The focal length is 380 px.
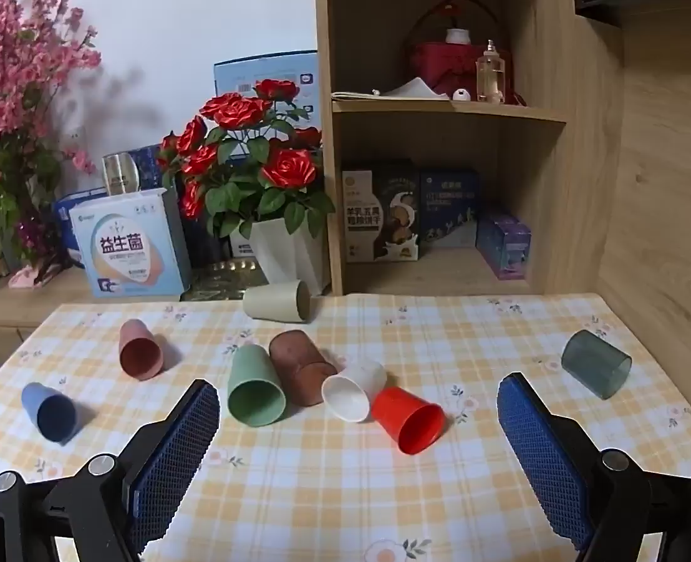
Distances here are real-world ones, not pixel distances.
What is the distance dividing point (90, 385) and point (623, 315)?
92.5 centimetres

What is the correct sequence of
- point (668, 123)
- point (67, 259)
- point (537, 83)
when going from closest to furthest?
point (668, 123), point (537, 83), point (67, 259)

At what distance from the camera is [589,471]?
0.210ft

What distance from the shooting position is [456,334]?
23.39 inches

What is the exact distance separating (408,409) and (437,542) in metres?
0.14

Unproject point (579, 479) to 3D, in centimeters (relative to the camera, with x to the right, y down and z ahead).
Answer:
(4.9, 4.2, 6.3)

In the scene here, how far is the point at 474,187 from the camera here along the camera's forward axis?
880mm

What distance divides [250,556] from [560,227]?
691mm

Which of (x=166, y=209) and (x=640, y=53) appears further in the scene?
(x=166, y=209)

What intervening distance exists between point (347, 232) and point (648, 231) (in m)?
0.62

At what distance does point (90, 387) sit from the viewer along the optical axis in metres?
0.49

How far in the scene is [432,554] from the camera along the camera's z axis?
28.1 cm

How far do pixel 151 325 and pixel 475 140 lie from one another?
2.755ft

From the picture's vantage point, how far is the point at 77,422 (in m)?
0.43

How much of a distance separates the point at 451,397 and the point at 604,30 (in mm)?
662

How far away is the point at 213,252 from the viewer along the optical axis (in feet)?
3.04

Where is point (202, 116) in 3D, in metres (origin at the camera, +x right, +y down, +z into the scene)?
(-0.245, -0.282, 0.588)

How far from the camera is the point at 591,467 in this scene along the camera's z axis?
0.07 metres

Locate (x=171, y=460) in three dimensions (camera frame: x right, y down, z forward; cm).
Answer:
(-4.2, 4.3, 7.9)

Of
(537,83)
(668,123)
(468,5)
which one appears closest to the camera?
(668,123)

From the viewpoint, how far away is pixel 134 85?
0.85 m

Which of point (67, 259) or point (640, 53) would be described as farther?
point (67, 259)

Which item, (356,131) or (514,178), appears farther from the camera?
(356,131)
